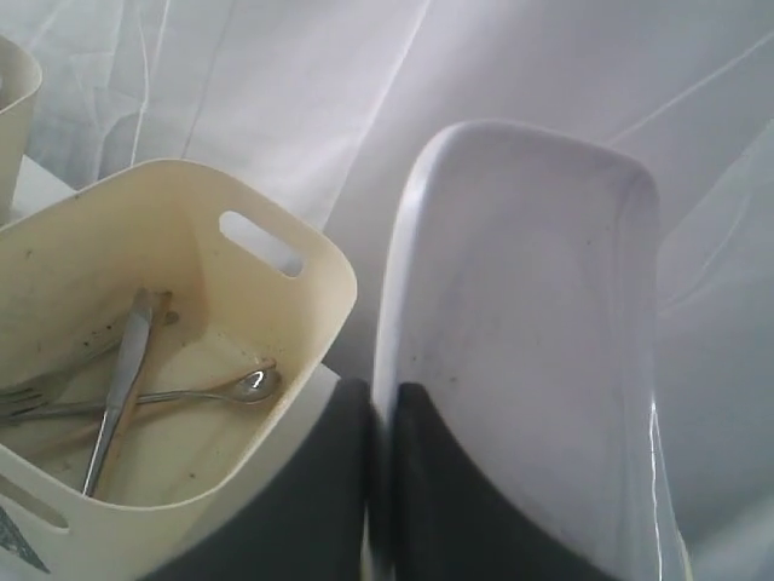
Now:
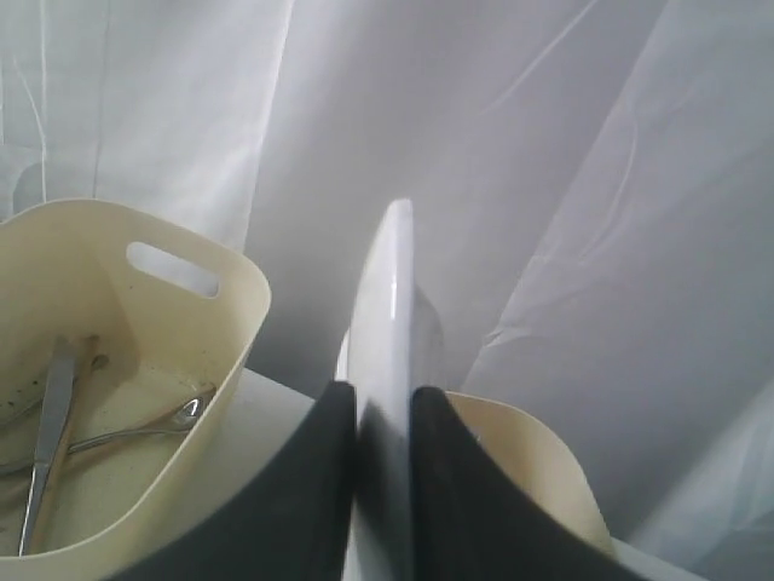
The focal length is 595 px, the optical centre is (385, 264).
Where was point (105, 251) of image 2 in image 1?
[201, 214]
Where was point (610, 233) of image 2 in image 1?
[697, 287]
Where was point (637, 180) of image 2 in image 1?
[738, 242]
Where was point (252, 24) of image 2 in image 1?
[382, 20]
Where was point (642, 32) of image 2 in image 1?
out of view
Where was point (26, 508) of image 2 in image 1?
[93, 450]
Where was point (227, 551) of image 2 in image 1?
on the gripper
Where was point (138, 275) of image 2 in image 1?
[226, 243]
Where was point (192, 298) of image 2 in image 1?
[273, 275]
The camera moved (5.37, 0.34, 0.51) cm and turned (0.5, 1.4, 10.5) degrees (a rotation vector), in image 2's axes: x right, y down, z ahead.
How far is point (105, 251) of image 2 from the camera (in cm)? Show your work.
Match in image 1: (201, 214)
Lens distortion: small
Corrected for the turn = (201, 214) rotated by (-0.5, -1.4, -10.5) degrees = (179, 255)
Disparity in x = 179 - 105 = 74 px
Pixels from centre = 179 - 385 = -206 px
Depth = (focal length · move right - pixels from centre · move ahead) / disparity = (595 · 5.37 - (-206) · 0.51) / 74 = (3195.15 - (-105.06)) / 74 = 3300.21 / 74 = 44.6 cm
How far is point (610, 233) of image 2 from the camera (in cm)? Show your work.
Match in image 1: (697, 287)
Lens distortion: small
Corrected for the turn = (697, 287) rotated by (-0.5, -1.4, -10.5) degrees = (678, 237)
Disparity in x = 678 - 610 = 68 px
Pixels from centre = 678 - 385 = 293 px
Depth = (focal length · move right - pixels from centre · move ahead) / disparity = (595 · 5.37 - 293 · 0.51) / 68 = (3195.15 - 149.43) / 68 = 3045.72 / 68 = 44.8 cm
